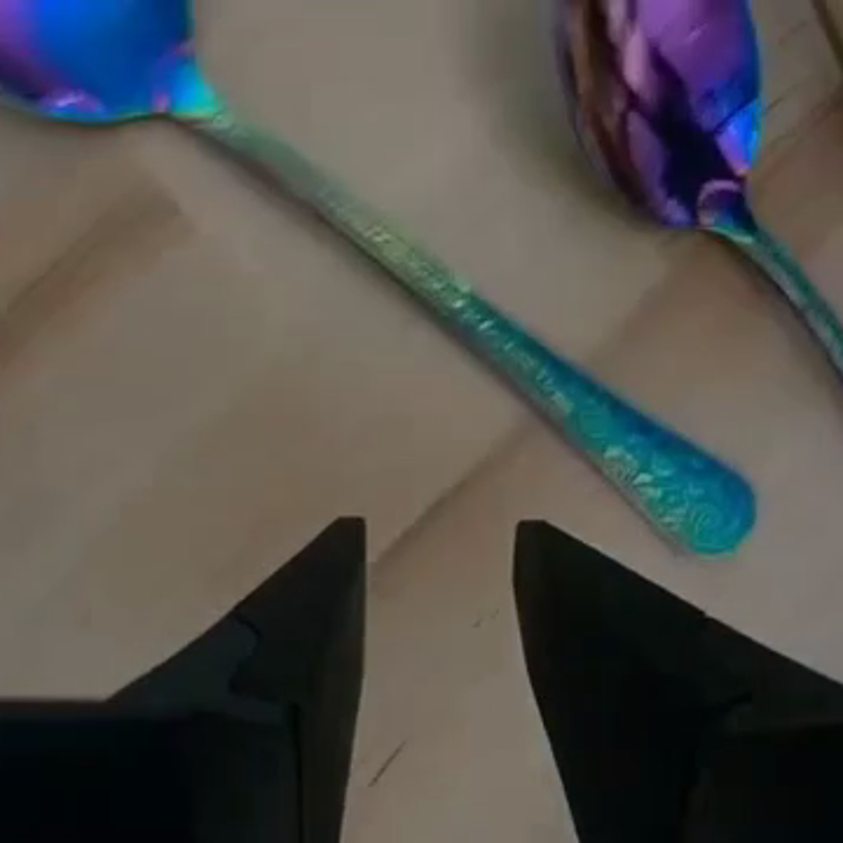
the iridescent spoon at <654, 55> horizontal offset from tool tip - Right by 4 centimeters.
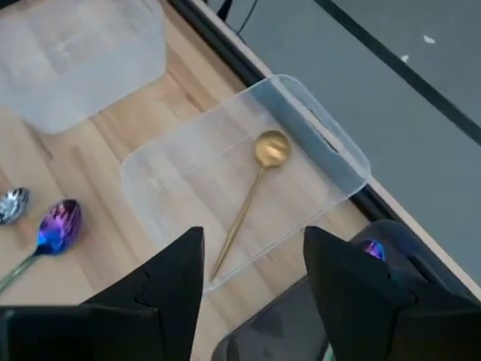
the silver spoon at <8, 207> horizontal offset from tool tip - Left by 24 centimeters.
